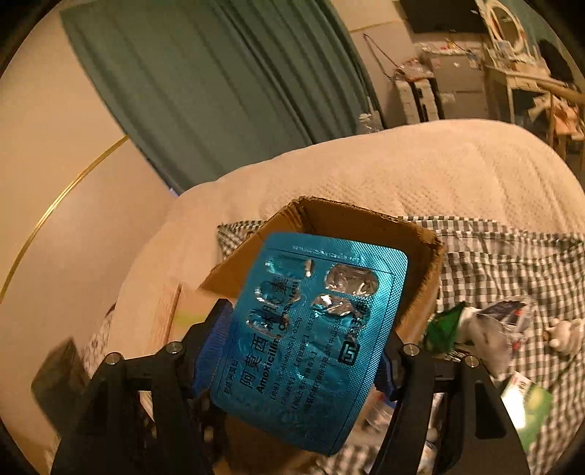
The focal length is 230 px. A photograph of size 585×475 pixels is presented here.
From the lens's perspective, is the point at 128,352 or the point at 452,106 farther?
the point at 452,106

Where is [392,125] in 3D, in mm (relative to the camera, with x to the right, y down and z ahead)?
(952, -1137, 1770)

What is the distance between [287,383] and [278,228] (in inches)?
10.47

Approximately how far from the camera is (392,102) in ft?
5.245

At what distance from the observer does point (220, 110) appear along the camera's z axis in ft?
4.313

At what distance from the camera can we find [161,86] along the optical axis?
90.4 centimetres

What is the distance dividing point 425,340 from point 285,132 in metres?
2.179

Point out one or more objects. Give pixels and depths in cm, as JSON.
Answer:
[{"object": "blue foil blister pack", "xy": [311, 335], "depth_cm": 8.1}, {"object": "cardboard box", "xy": [366, 226], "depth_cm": 26.3}, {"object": "bed", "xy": [438, 165], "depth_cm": 35.6}]

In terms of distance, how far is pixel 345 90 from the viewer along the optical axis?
1.724 metres

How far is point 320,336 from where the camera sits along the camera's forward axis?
0.079 meters

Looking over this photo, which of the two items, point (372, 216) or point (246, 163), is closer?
point (372, 216)

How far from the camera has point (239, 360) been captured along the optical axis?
8.5cm

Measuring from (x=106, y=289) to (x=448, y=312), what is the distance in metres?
1.115

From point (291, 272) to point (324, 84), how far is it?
228.7 cm

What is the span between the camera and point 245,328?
0.300ft

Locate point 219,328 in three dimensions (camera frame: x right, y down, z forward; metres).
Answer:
(-0.031, 0.036, 0.088)

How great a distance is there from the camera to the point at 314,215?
332 millimetres

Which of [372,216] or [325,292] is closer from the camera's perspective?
[325,292]
